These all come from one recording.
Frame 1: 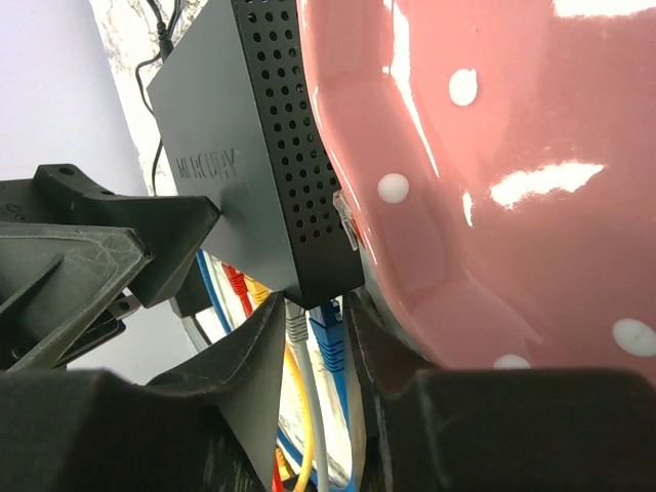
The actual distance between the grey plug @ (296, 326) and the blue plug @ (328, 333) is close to 1.6 cm.
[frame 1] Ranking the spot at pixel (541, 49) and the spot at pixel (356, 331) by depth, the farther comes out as the spot at pixel (356, 331).
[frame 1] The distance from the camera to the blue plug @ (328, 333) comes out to 14.6 cm.
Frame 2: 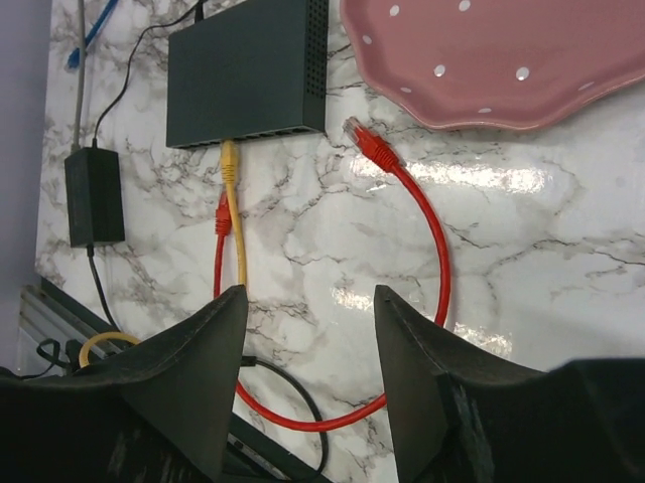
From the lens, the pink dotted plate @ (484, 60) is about 20.7 cm away.
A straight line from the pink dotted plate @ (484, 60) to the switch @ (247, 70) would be 16.6 cm long.
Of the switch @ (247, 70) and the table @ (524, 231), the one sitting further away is the switch.
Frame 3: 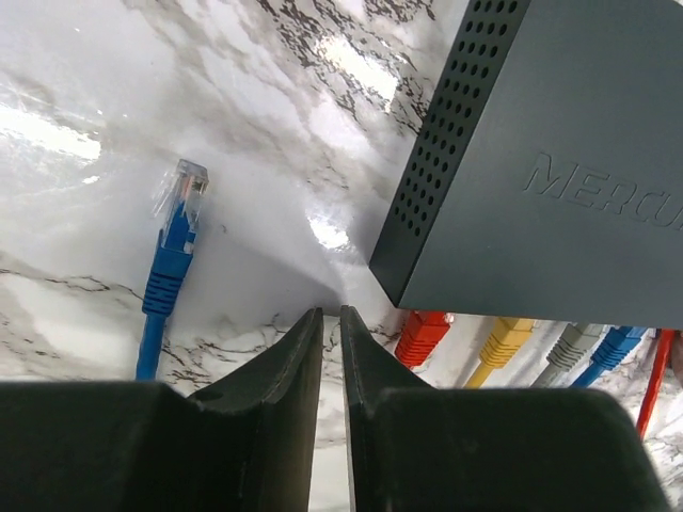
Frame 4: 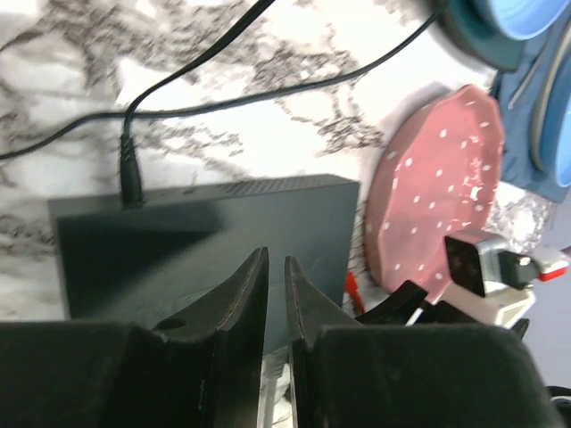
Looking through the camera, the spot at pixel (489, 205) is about 36.2 cm away.
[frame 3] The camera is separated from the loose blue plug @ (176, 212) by 11.5 cm.
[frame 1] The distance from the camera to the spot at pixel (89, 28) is 50.7 cm.
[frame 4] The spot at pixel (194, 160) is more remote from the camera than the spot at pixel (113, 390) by 13.4 cm.
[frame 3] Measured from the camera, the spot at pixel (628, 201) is 13.5 cm away.
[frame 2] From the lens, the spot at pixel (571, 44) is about 18.4 cm away.
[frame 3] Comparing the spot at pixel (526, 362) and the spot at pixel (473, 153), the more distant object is the spot at pixel (526, 362).
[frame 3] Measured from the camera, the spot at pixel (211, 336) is 14.2 cm away.
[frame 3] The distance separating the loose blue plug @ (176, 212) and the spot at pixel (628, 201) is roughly 14.0 cm.
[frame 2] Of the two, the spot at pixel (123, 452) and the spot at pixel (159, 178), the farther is the spot at pixel (159, 178).
